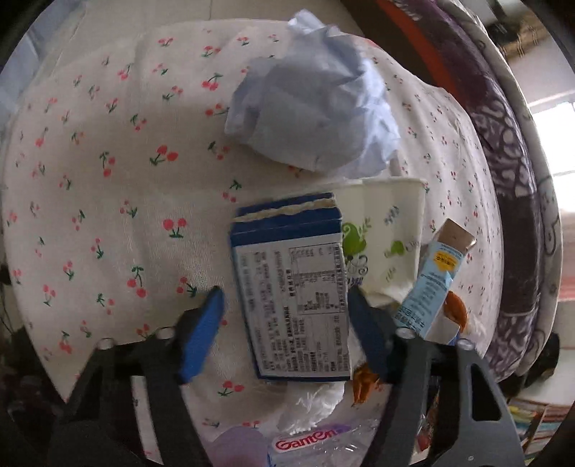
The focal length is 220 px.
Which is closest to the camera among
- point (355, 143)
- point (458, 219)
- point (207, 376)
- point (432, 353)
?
point (432, 353)

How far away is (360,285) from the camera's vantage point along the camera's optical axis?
0.427 ft

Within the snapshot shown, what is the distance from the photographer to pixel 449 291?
19.1cm

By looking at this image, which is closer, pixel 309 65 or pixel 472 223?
pixel 309 65

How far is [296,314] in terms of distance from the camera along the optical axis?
10.8 cm

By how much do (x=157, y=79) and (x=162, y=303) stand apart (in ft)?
0.510

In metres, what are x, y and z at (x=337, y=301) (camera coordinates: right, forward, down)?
(0.024, 0.101, 0.032)

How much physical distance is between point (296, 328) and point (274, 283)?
2.7 cm

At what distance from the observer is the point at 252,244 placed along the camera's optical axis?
0.368 feet

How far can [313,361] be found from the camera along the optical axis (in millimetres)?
108

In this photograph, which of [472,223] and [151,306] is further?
[472,223]

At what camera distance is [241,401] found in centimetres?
12.2

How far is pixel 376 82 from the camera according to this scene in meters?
0.077

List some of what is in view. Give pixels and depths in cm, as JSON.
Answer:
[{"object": "cherry-print white cloth", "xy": [108, 201], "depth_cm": 10.1}, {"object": "flattened blue-and-white printed carton", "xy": [291, 298], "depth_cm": 10.8}, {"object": "light-blue drink carton", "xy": [428, 284], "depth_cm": 12.5}, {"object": "crumpled pale-blue paper wad", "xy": [316, 108], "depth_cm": 7.8}]

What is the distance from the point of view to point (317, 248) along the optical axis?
10.2 cm

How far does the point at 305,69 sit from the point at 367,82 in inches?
1.03

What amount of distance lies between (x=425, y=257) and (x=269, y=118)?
13.8 cm

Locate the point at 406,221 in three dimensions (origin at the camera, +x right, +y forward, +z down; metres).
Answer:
(0.080, 0.134, -0.009)
